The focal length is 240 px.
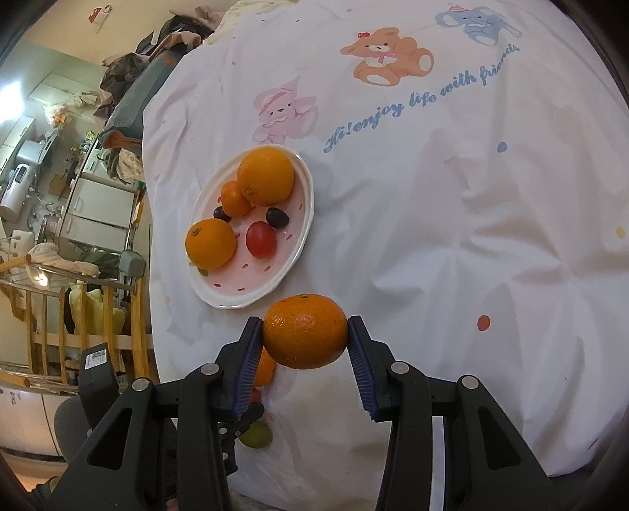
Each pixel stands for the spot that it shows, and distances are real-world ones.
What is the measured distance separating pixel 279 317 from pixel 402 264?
0.347 ft

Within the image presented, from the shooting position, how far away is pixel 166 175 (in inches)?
15.61

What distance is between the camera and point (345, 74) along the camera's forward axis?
23.3 centimetres

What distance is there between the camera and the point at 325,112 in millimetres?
243

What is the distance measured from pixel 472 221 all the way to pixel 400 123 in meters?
0.113

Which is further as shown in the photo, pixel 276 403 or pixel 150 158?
pixel 150 158

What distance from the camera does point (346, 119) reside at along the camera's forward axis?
224mm

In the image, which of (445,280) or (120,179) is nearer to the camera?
(445,280)

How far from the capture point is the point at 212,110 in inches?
15.45

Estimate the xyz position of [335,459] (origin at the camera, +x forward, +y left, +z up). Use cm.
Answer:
(14.0, -2.4, -15.4)

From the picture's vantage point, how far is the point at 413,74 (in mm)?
184

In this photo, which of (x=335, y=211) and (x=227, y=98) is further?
(x=227, y=98)

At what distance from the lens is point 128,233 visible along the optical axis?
2011 millimetres

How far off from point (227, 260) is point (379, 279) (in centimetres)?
17.5

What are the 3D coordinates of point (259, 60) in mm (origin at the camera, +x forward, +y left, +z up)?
(353, 91, 400)

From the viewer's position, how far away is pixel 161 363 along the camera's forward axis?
0.301 m

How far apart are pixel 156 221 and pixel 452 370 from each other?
0.449 metres

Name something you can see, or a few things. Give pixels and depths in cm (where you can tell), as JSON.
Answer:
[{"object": "orange", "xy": [305, 331], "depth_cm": 10.1}, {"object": "wall", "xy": [29, 64]}]
